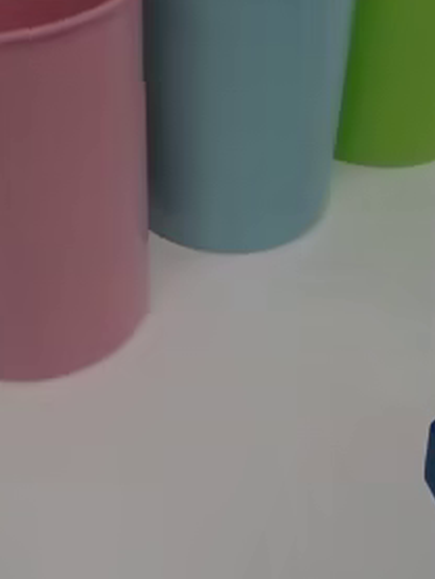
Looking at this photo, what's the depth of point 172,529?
Relative to the camera, point 172,529 sits at a depth of 0.415 metres.
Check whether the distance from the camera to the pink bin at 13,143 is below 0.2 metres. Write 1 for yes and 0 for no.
0
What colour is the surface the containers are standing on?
The surface is a pale greyish white.
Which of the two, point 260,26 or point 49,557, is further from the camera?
Checking point 260,26 against point 49,557, the farther from the camera turns out to be point 260,26.
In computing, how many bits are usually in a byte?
Eight bits.
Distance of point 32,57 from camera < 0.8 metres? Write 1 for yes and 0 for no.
1
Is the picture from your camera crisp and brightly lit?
No, it's rather dim and soft, with little fine detail.
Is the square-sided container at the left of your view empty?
It's round-sided, not square.
